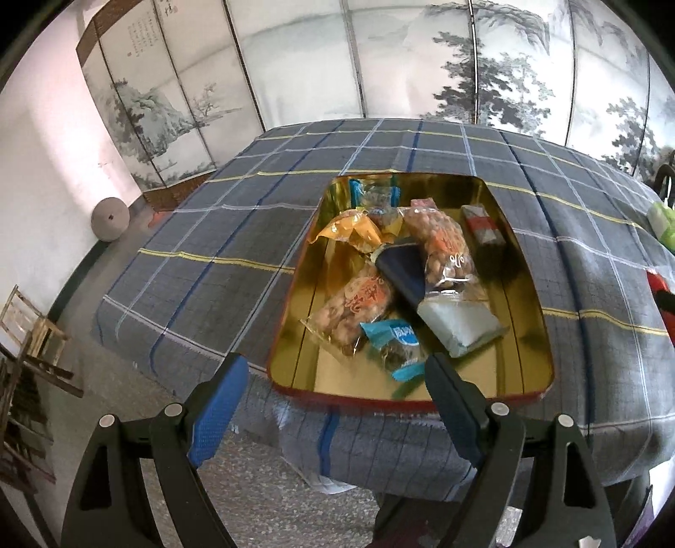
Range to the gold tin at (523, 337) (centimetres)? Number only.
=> 15.3
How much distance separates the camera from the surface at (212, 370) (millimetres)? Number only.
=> 199
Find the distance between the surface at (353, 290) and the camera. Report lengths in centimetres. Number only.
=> 20.1
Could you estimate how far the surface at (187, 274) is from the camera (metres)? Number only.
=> 0.290
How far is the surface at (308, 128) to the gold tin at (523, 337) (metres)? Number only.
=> 0.667
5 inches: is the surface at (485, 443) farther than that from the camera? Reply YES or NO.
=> NO
